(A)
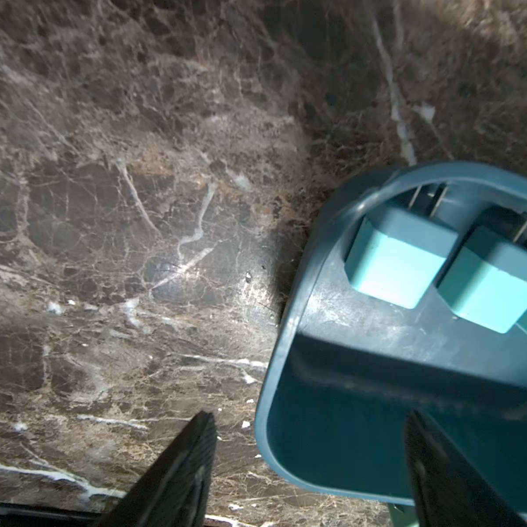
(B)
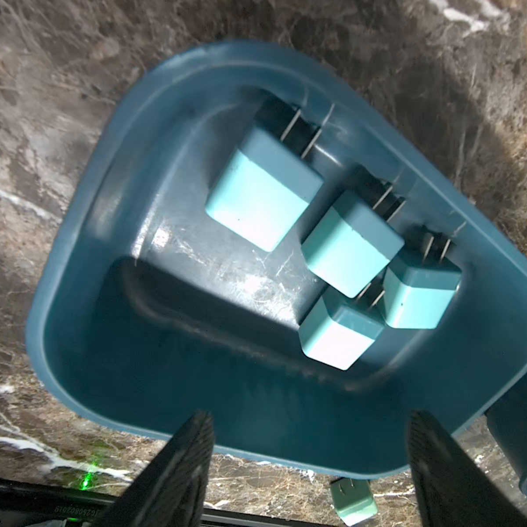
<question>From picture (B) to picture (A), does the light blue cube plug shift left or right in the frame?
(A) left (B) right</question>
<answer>B</answer>
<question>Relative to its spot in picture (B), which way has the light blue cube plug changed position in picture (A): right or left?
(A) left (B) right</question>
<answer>B</answer>
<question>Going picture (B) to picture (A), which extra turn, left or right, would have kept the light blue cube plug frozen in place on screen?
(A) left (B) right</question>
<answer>B</answer>
